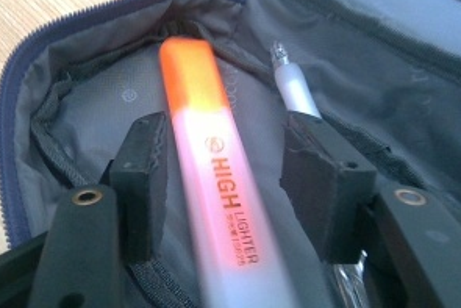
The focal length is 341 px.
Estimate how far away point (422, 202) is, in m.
0.064
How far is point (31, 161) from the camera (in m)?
0.115
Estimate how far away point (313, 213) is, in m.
0.080
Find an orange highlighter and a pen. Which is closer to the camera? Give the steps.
Orange highlighter: pixel (211, 144), depth: about 10.7 cm
Pen: pixel (292, 86), depth: about 13.7 cm
Compare the depths: 10.7 < 13.7
Closer to the camera: orange highlighter
